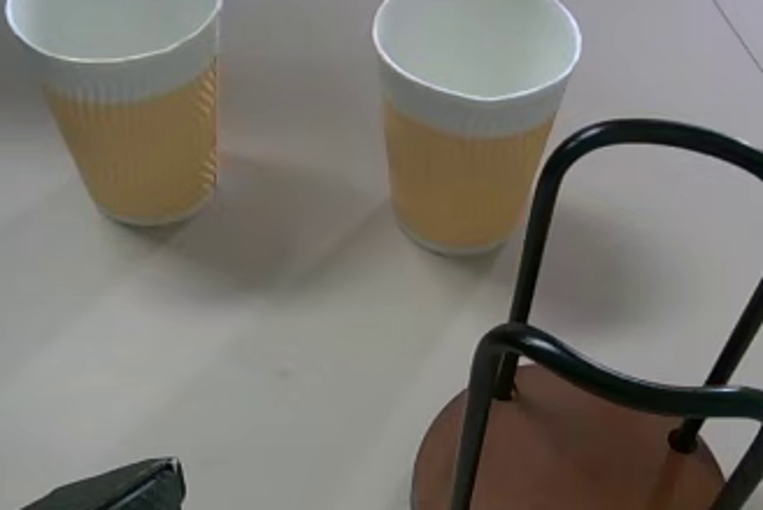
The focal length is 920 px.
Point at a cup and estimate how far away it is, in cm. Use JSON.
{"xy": [112, 19], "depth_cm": 34.5}
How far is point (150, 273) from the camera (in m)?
0.35
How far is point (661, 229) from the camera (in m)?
0.39
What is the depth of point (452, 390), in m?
0.34
